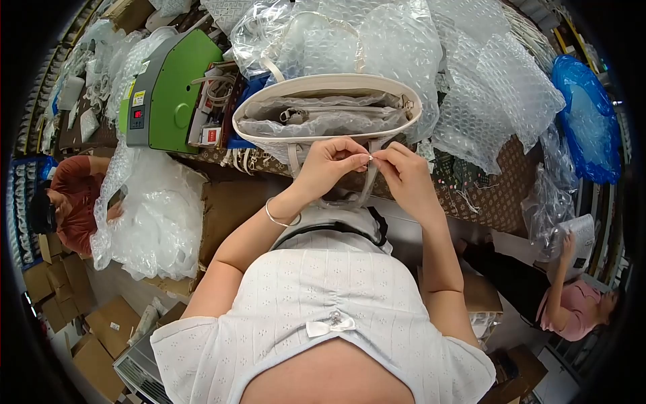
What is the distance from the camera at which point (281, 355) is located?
0.15 m

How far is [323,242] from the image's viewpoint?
0.34 meters

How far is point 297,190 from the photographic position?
287mm

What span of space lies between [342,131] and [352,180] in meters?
0.21

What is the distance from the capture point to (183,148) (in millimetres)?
517

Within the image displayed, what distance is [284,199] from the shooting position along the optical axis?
295 mm

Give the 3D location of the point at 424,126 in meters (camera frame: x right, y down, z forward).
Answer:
(0.264, -0.220, 0.468)

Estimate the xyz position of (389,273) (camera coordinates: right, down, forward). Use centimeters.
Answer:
(8.2, 7.9, 24.2)

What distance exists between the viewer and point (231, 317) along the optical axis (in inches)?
7.12

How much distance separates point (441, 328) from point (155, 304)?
2662 mm

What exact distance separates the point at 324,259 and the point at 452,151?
499 mm

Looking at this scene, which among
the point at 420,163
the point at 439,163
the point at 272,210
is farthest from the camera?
the point at 439,163

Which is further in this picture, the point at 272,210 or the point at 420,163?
the point at 272,210

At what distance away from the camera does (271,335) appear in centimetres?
15.7

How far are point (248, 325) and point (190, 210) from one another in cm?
65.5

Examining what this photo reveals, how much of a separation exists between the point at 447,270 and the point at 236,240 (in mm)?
362

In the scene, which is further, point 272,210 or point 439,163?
point 439,163

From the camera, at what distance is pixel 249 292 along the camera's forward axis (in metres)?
0.22

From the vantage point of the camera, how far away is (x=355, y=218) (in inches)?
17.52

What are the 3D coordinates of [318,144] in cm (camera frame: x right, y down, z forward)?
(-0.9, -9.1, 27.8)

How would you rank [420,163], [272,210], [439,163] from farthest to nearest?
[439,163]
[272,210]
[420,163]

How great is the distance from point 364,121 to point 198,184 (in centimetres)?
77.8
